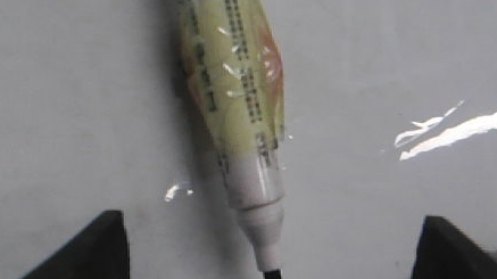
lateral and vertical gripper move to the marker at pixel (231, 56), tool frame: left: 1 cm, up: 3 cm
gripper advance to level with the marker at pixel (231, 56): 5 cm
